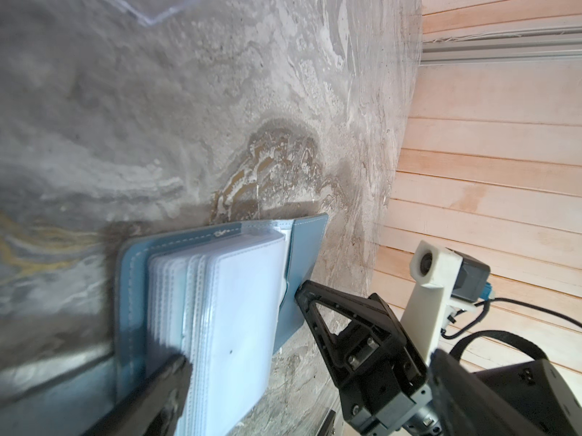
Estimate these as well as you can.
Q: what is distance of the point at x=76, y=285 to the camera
Measure in metres. Answer in JSON.
A: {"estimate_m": 0.077}
Q: From where this photo was taken, how far away is the point at x=142, y=347? Measure in metres. Answer in JSON.
A: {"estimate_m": 0.095}
Q: From where this photo was taken, how far away is the point at x=208, y=413? Measure in metres. Answer in JSON.
A: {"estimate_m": 0.107}
Q: What's the distance between the point at x=45, y=335 and the point at x=178, y=222? Measure in metres. Answer in JSON.
A: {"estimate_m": 0.048}
Q: Determine the additional camera distance of the point at x=178, y=222 over the point at x=45, y=335. Measure in metres. Answer in JSON.
A: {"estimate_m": 0.029}
Q: How far apart are the point at x=208, y=413 and the point at x=142, y=347 in real space, point to point? Measure in metres. Answer in JSON.
A: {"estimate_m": 0.041}
Q: What's the spatial distance between the point at x=578, y=350 and the point at x=76, y=285? Measure in metres. Answer in JSON.
A: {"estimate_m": 0.790}
